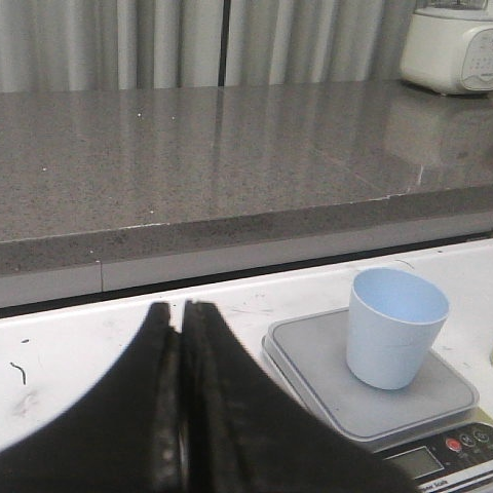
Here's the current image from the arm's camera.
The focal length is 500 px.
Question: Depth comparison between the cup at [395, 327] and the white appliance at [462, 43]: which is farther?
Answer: white appliance

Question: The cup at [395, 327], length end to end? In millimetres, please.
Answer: 102

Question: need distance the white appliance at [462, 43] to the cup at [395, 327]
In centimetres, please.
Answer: 94.9

